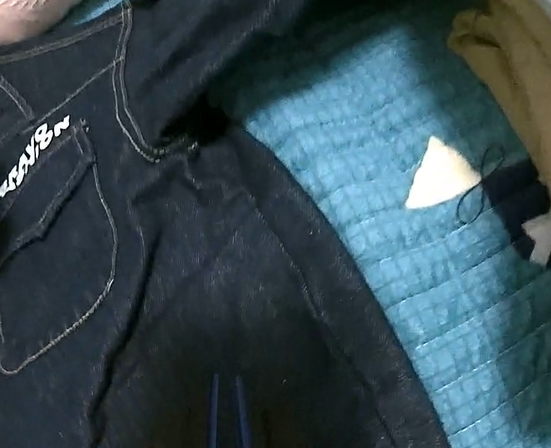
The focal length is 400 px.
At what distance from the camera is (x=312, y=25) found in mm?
216

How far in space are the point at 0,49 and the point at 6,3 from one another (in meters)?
0.05

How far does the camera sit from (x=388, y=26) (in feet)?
0.67

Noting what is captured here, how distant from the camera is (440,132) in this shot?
17.8cm

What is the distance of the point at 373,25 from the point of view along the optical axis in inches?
8.14

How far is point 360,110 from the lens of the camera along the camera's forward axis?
0.640 feet

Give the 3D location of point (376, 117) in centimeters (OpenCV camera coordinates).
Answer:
(5.1, -5.3, 19.1)

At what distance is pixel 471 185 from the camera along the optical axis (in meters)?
0.17

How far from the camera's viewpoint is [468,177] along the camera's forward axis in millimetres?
167

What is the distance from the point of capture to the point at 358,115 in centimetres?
19.5

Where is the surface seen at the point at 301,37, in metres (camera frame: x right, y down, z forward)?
(0.018, -0.109, 0.217)

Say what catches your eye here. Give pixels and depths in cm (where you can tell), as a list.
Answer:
- bedspread (413,263): 16.2 cm
- jacket (205,283)
